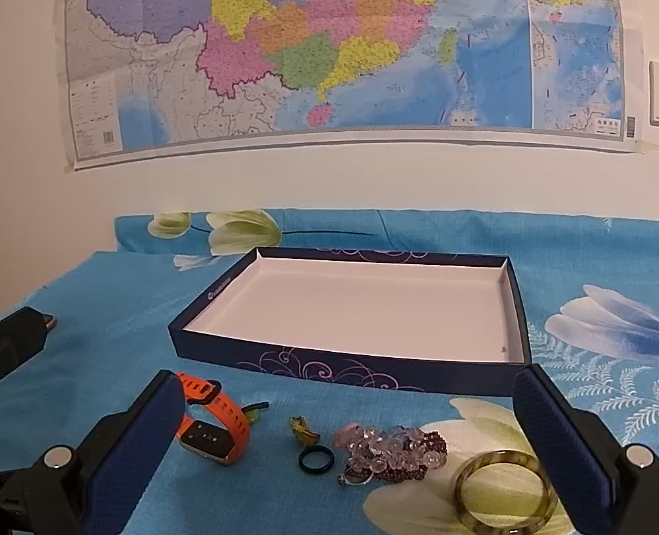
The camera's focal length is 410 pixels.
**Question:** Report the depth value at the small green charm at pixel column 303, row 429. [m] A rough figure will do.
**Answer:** ~0.25 meters

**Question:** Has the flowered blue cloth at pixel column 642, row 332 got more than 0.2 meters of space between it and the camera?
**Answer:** yes

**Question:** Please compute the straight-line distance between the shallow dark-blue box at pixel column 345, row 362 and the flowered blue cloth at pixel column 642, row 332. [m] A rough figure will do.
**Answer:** ~0.28 meters

